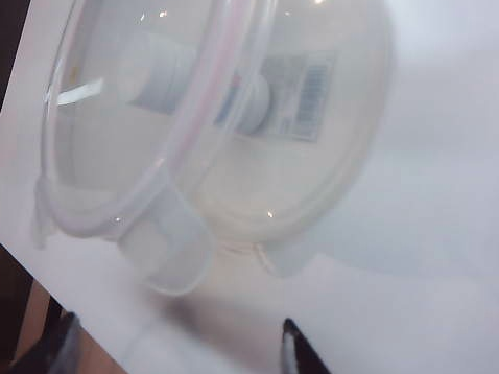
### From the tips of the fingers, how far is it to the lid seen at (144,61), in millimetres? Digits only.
130

